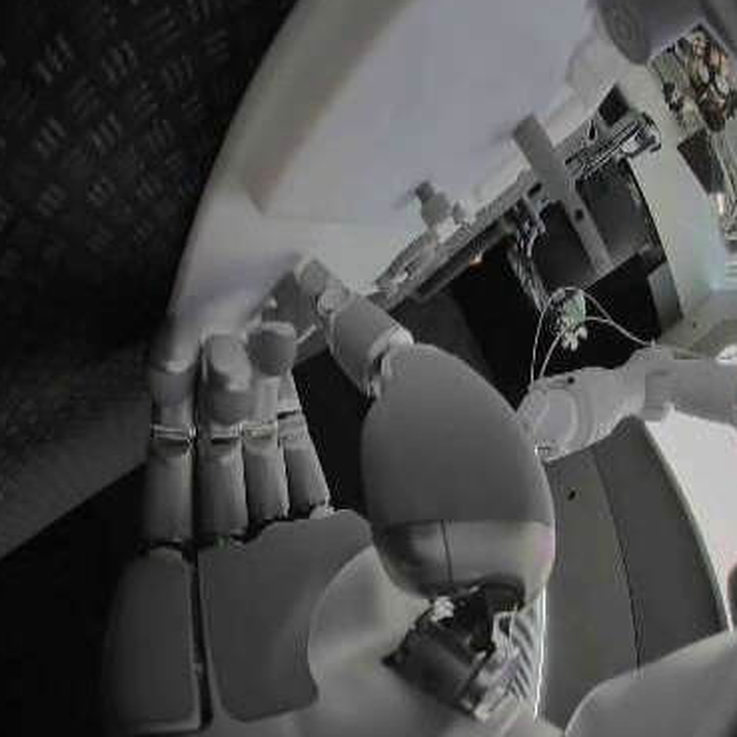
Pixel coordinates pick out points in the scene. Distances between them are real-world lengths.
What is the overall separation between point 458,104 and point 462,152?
37 millimetres

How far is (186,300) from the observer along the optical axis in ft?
0.251

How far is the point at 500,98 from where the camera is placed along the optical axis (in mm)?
73

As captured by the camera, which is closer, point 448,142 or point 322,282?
point 448,142

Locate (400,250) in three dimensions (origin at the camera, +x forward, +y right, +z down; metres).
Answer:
(0.242, 0.031, -0.087)

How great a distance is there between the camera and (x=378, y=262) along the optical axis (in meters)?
0.223

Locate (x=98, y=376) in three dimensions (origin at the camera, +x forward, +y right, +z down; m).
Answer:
(0.074, -0.108, 0.003)

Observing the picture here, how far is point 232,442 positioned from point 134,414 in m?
0.100

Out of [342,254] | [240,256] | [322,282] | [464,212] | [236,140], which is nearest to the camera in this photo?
[236,140]

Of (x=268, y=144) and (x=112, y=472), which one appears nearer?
(x=268, y=144)

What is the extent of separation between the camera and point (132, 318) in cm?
7.0

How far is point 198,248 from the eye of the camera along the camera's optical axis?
0.063 meters

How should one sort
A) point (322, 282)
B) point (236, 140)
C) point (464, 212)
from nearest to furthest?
point (236, 140), point (322, 282), point (464, 212)

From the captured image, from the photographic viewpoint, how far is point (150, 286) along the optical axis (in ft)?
0.221

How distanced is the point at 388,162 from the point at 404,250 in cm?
18.4

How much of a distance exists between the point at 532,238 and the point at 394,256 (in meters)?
1.035

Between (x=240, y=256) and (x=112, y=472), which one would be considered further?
(x=112, y=472)

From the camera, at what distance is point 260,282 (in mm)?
108

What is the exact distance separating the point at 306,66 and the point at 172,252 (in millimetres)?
58

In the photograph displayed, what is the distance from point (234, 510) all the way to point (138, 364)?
7.1cm

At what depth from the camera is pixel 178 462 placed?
0.074m

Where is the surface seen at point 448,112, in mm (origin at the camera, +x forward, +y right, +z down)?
(65, 26, -60)

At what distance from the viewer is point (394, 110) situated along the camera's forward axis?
0.052 m
